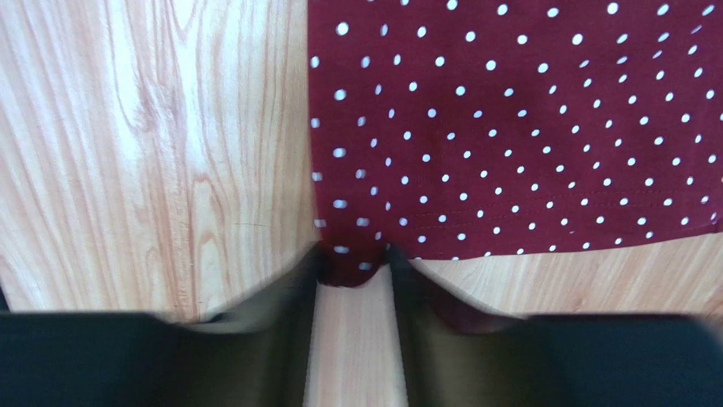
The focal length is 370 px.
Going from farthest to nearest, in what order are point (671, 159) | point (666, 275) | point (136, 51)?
point (666, 275) → point (671, 159) → point (136, 51)

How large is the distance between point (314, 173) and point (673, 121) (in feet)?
0.496

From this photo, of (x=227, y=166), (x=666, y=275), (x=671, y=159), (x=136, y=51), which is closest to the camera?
(x=136, y=51)

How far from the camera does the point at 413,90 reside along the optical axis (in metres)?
0.130

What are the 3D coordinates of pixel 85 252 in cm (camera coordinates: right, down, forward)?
(-10.3, 1.9, 13.6)

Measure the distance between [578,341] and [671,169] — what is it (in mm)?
180

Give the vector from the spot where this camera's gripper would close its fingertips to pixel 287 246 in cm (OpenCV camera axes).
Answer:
(-2.8, 0.1, 0.1)

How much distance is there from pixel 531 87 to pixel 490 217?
0.181 feet

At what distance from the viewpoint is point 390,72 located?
126mm

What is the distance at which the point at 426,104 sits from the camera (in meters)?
0.133

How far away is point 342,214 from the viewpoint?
0.144 metres

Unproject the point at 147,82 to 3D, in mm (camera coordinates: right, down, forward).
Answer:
(-67, -38, 116)

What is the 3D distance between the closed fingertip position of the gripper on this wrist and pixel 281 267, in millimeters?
33

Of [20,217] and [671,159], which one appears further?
[671,159]

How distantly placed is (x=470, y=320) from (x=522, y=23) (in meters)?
0.107

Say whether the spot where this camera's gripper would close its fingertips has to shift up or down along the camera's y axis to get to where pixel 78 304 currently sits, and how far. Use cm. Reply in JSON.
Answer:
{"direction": "down", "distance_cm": 2.4}

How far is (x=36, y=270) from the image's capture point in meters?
0.136

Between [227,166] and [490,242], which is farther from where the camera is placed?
[490,242]

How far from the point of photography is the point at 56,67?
0.361 feet

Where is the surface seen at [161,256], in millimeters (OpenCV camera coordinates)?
(-77, 21, 142)

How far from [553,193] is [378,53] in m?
0.098

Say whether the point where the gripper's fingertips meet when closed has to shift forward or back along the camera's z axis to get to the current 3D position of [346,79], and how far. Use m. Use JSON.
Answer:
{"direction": "back", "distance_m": 0.025}

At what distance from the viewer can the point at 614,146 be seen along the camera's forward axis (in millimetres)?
154

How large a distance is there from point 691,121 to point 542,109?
0.233 feet

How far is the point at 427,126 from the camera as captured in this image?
0.137 m

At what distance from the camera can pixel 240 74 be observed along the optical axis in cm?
12.0

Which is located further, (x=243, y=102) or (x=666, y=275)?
(x=666, y=275)
